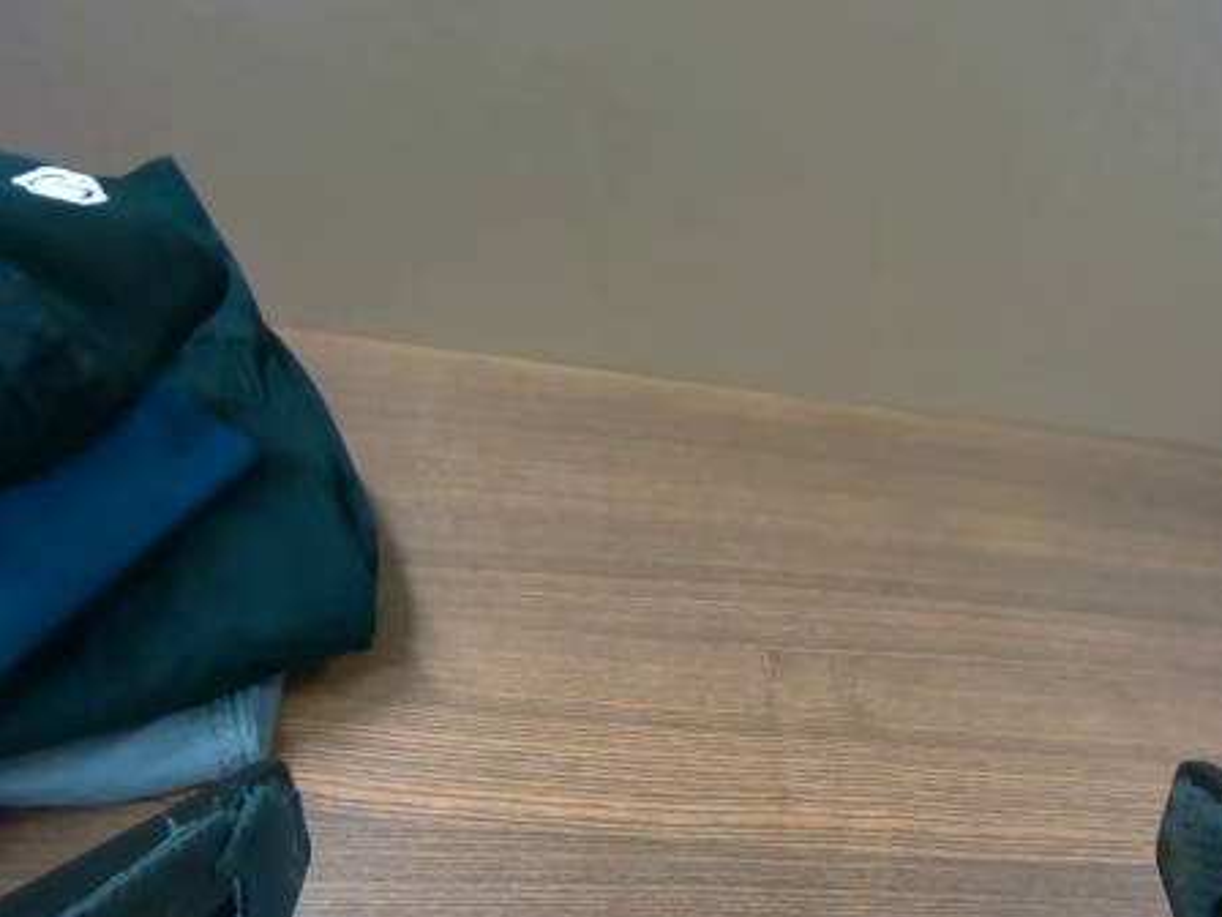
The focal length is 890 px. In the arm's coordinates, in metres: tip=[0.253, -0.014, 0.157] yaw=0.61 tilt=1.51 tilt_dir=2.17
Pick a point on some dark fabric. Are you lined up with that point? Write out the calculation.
Dark fabric: pixel (39, 296)
Spot straight below the gripper: below the picture
Offset right in the picture: about -0.192 m
Offset up in the picture: about 0.171 m
Picture right, in the arm's axes = (cos(yaw), sin(yaw)) = (cos(0.61), sin(0.61)) = (0.820, 0.573)
Picture up, in the arm's axes = (-sin(yaw), cos(yaw)) = (-0.573, 0.820)
Move = offset right * picture right + offset up * picture up = -0.192 * (0.820, 0.573) + 0.171 * (-0.573, 0.820) = (-0.255, 0.030) m
Target = tip + move = (0.253, -0.014) + (-0.255, 0.030) = (-0.002, 0.016) m
Length of the move = sqrt((-0.255)^2 + 0.030^2) = 0.257 m
Lined up (within 0.02 m)? 0.257 >= 0.02, so no
